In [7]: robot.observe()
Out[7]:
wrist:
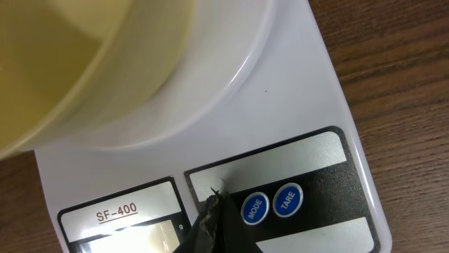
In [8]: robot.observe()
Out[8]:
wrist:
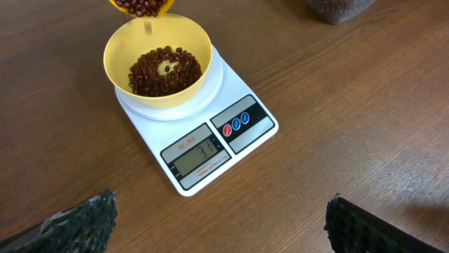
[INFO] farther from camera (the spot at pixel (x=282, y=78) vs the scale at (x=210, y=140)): The spot at pixel (x=282, y=78)
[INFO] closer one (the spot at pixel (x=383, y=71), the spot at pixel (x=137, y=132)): The spot at pixel (x=137, y=132)
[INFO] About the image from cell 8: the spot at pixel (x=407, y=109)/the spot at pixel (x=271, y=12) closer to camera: The spot at pixel (x=407, y=109)
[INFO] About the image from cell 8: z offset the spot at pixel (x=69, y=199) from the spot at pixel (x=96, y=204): 18.3cm
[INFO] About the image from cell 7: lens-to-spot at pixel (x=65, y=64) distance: 9.6cm
